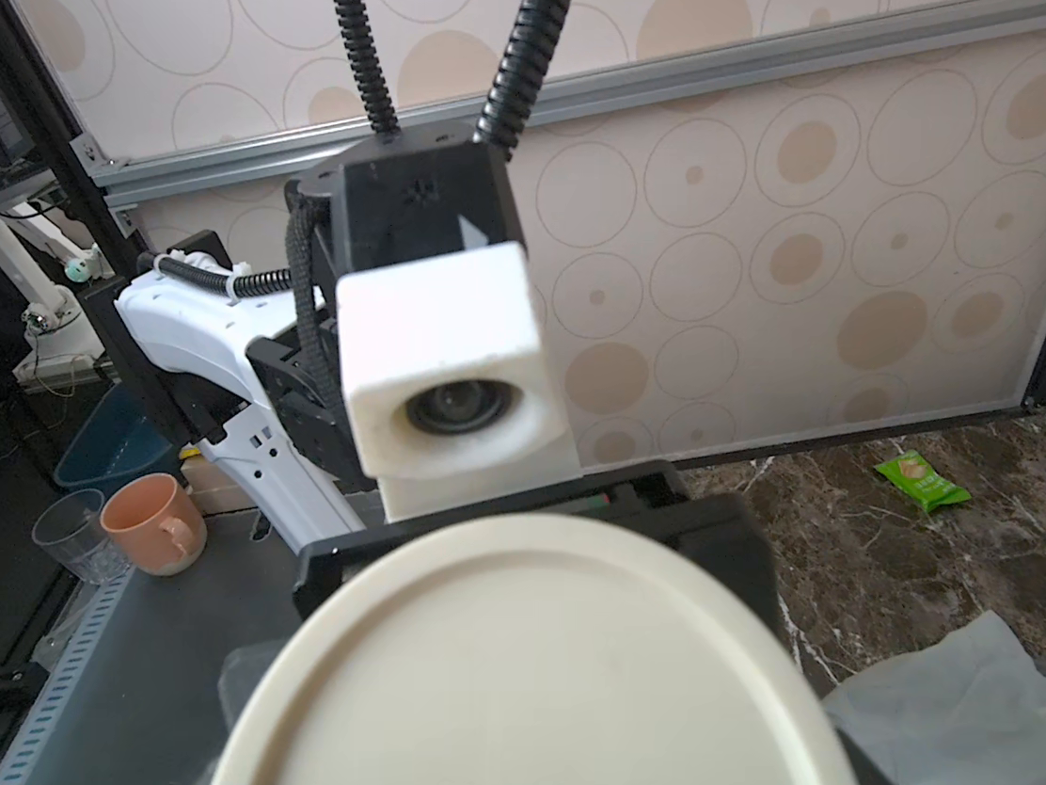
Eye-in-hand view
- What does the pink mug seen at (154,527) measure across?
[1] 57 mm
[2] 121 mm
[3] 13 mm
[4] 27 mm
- [2] 121 mm
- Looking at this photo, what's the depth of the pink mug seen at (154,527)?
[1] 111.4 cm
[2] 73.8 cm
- [2] 73.8 cm
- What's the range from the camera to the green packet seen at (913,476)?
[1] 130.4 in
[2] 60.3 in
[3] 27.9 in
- [3] 27.9 in
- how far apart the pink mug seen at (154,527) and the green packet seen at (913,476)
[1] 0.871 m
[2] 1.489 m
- [1] 0.871 m
